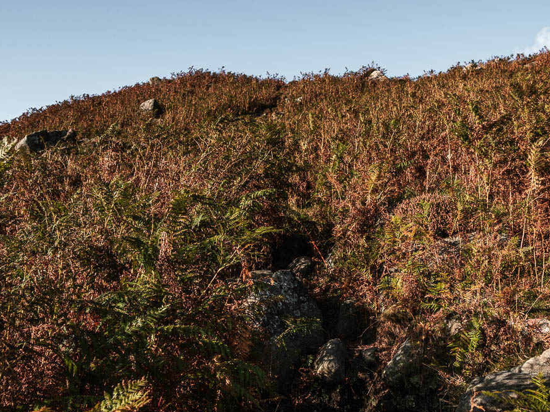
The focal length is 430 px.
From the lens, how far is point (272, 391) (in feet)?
9.69

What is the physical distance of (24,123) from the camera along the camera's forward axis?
512 inches

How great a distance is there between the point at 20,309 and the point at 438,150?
5.04 meters

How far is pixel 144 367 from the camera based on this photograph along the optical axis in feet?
7.31

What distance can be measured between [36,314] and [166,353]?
2.25 ft

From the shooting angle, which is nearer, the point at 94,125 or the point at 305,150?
the point at 305,150

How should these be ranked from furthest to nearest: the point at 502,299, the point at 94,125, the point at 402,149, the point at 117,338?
the point at 94,125, the point at 402,149, the point at 502,299, the point at 117,338

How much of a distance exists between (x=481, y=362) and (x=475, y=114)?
2371mm

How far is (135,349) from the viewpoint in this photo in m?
2.06

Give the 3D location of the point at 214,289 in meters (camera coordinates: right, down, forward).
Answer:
(-0.38, 0.53, 2.71)

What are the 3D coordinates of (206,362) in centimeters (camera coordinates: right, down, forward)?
(-40, 93, 254)

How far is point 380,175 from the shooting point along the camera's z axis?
4.80m

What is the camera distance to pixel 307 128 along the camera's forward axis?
7994mm

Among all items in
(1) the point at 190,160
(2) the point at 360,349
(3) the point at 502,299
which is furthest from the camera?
(1) the point at 190,160

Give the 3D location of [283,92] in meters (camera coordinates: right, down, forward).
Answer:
(0.25, -3.37, 13.01)

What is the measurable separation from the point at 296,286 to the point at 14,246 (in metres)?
2.38

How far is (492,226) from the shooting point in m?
3.70

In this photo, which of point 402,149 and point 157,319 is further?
point 402,149

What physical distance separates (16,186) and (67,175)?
631 mm

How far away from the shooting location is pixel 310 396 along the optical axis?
327 centimetres

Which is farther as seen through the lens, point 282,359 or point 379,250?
point 379,250

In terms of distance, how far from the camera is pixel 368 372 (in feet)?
11.2

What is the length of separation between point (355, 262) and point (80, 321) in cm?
256
